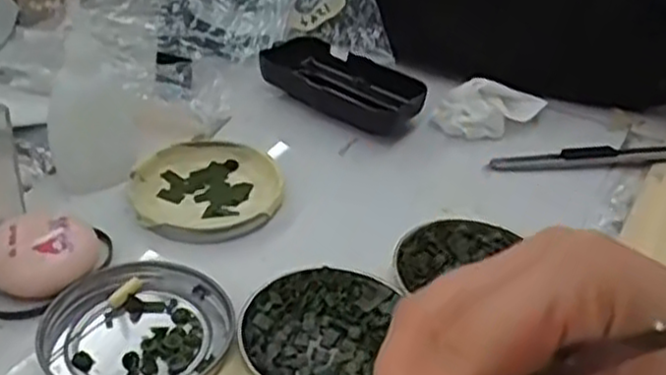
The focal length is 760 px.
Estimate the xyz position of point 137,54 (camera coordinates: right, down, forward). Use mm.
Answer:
(-131, -89, 510)

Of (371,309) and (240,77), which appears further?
(240,77)

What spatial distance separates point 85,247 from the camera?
352mm

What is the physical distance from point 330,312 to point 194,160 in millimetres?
141

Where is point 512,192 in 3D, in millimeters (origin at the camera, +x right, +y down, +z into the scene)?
(104, 3, 442)

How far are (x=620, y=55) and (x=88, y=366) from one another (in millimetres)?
387

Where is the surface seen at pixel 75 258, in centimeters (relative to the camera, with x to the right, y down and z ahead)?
(-11.7, 3.2, 34.5)

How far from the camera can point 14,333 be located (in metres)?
0.33

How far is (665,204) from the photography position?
43.2 cm

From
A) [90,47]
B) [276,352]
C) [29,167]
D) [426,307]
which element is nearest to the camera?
[426,307]

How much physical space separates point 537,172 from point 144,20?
28.1 cm

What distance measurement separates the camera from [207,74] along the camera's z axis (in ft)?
1.67

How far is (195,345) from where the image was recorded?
1.075ft

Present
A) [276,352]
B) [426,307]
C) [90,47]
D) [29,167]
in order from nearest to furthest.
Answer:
[426,307] < [276,352] < [90,47] < [29,167]

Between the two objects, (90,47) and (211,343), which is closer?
(211,343)

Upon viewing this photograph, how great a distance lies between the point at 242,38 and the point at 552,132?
21.8 centimetres

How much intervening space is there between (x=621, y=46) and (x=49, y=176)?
368 millimetres

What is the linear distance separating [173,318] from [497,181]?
0.21 metres

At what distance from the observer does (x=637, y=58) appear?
1.668ft

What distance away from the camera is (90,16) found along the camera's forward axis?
1.699ft

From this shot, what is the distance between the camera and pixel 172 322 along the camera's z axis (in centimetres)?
33.6

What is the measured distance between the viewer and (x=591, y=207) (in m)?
0.43

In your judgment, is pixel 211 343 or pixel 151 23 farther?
pixel 151 23
